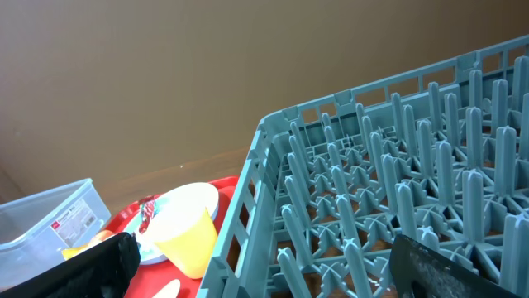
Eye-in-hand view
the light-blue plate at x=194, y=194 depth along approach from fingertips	35 centimetres.
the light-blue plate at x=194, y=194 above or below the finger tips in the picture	Above.
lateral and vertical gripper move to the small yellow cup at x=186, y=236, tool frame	Left: 8 centimetres / down: 14 centimetres.
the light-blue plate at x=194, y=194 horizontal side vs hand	Left.
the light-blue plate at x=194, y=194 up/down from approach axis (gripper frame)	Down: 22 centimetres.
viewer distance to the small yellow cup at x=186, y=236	30 centimetres.
